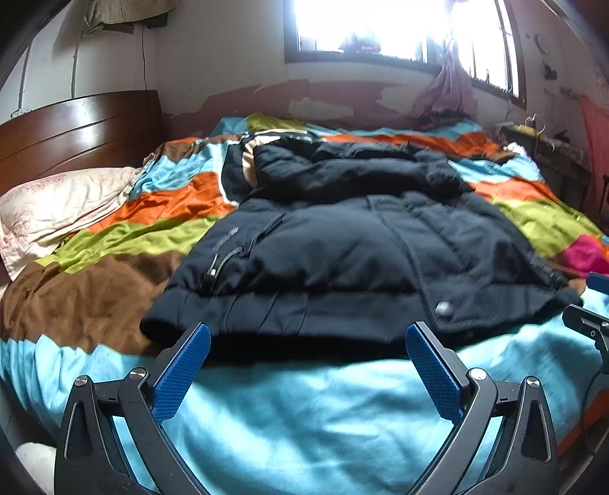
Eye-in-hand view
Where along the depth axis is the dark navy padded jacket at (342,243), counting from the camera? Write numbers in words. Nineteen centimetres.
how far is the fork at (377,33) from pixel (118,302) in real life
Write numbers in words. Fork not visible.
Give the pixel coordinates of a striped bedspread. (289,411)
